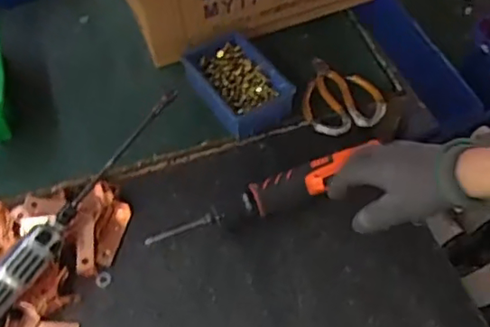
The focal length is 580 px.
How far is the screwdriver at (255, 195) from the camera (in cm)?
68.3
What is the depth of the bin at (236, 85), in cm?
77.6
